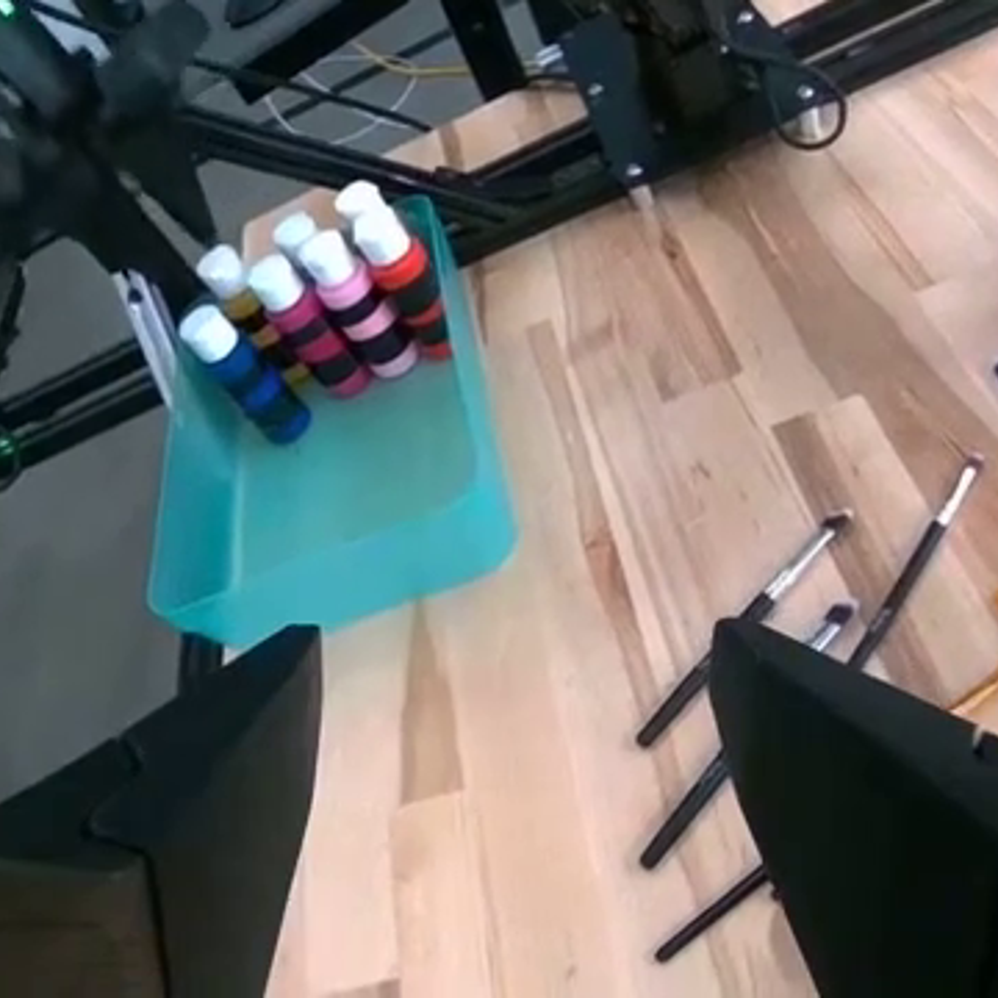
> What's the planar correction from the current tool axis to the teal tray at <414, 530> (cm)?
2.8 centimeters left, 10.6 centimeters down
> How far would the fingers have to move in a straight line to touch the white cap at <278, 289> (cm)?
44.9 centimeters
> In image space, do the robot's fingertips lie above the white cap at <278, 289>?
No
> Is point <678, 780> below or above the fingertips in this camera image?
Below
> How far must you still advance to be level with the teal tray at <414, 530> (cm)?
29.6 centimeters
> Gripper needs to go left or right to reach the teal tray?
Left
